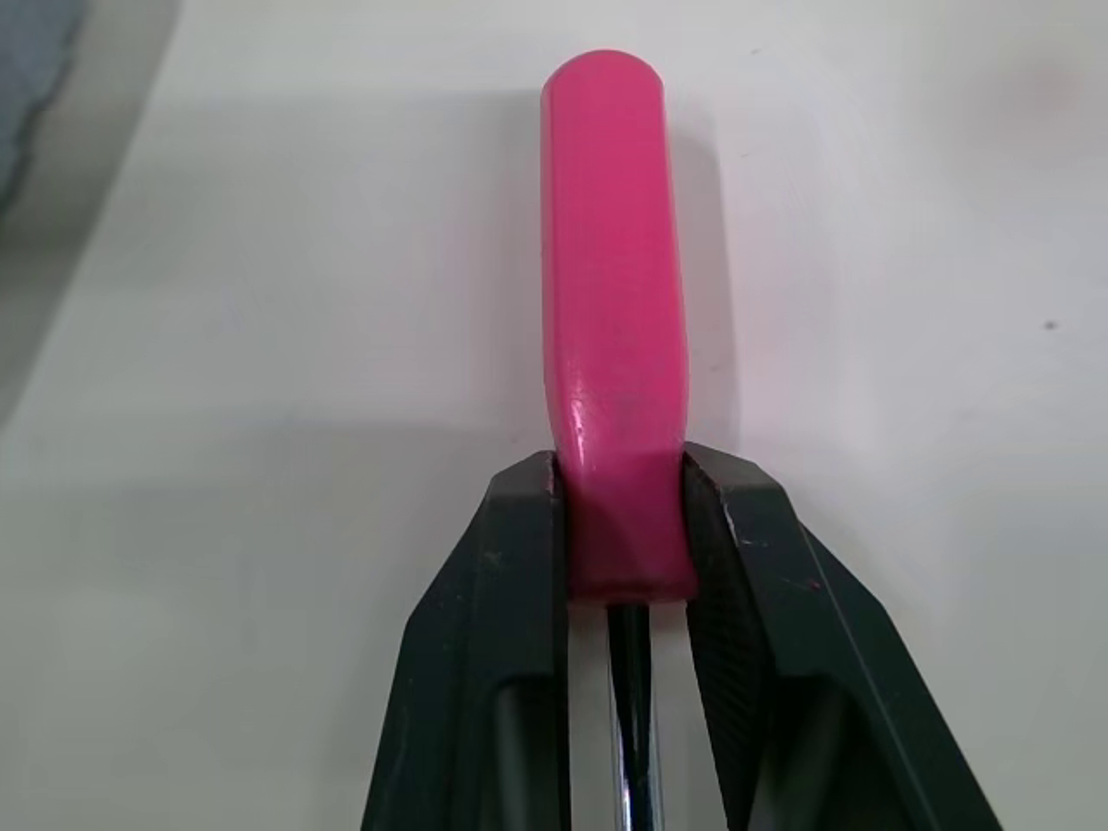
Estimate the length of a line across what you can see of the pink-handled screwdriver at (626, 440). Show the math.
Real size ≈ 1.7 cm
Edge pixels: (557, 443), (683, 438)
Size in the image = √((683 − 557)² + (443 − 438)²) = 126 px
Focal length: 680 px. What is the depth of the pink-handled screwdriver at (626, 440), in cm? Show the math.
Depth = focal length × real size ÷ size in the image = 680 × 1.7 ÷ 126 = 9.2 cm
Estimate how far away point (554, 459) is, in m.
0.092
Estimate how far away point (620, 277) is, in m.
0.095
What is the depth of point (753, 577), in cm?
6.5
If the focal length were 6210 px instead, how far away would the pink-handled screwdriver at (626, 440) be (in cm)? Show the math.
Depth = focal length × real size ÷ size in the image = 6210 × 1.7 ÷ 126 = 83.8 cm
